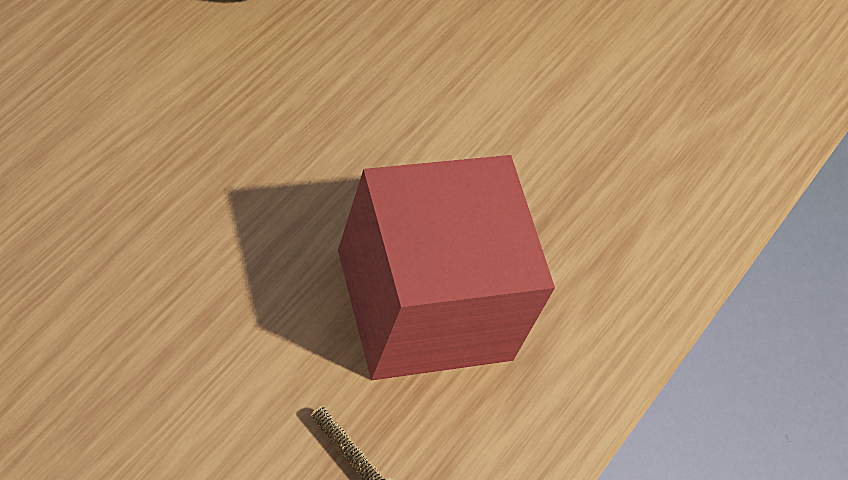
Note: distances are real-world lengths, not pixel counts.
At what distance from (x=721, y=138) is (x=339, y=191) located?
0.163 metres

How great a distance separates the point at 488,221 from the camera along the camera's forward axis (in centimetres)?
49.9

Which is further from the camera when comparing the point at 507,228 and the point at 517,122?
the point at 517,122

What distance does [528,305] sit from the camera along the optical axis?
0.498 m

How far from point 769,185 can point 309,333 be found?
0.203 m

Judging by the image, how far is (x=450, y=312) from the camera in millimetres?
488

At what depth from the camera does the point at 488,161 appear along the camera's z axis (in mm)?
512

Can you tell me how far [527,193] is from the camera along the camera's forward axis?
1.887ft

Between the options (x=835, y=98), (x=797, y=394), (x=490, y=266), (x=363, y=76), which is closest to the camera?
(x=490, y=266)

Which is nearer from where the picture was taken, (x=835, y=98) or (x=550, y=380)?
(x=550, y=380)

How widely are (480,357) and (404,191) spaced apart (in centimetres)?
6.8

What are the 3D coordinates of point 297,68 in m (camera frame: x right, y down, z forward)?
(-0.049, -0.067, 0.583)

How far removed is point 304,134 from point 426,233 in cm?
9.6

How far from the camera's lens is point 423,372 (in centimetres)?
52.4

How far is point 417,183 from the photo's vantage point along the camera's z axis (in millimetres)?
501

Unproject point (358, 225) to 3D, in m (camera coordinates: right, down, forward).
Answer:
(-0.022, -0.005, 0.513)

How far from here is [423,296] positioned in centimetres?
47.9
